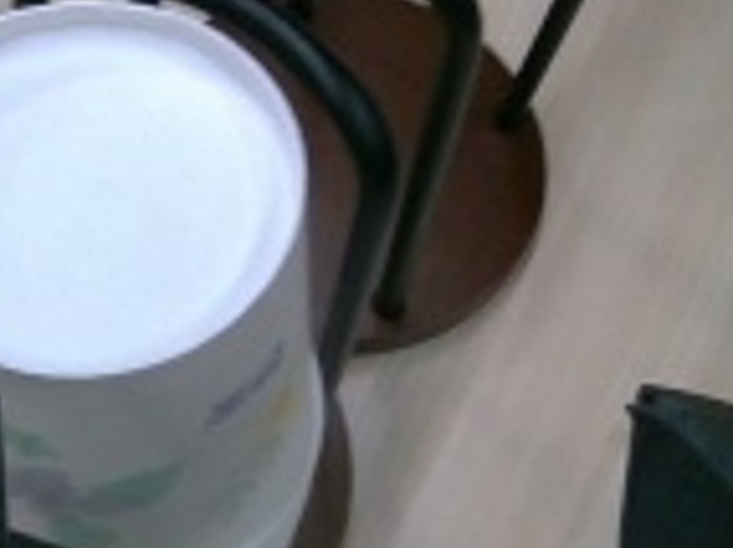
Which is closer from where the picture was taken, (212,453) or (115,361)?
(115,361)

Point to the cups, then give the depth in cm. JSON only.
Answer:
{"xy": [110, 294], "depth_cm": 13.1}

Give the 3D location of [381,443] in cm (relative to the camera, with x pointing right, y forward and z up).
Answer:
(0.3, 27.2, -4.1)

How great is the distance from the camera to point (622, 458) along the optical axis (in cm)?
27.9

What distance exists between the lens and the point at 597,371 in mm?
289

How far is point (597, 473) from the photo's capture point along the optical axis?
27.6cm

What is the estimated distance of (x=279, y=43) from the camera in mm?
164

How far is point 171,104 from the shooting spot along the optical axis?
0.472 ft

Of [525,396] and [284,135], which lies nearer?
[284,135]

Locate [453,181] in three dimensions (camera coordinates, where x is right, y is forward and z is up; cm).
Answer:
(2.1, 29.5, 2.3)

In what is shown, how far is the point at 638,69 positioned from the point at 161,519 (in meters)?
0.223

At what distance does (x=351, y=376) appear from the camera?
278mm

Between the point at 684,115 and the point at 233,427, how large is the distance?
216 millimetres

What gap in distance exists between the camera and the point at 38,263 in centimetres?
13.2

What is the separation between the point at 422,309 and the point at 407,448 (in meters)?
0.034

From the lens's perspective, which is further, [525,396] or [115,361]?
[525,396]

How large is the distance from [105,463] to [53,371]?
0.021 metres

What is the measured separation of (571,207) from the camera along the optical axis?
310 mm
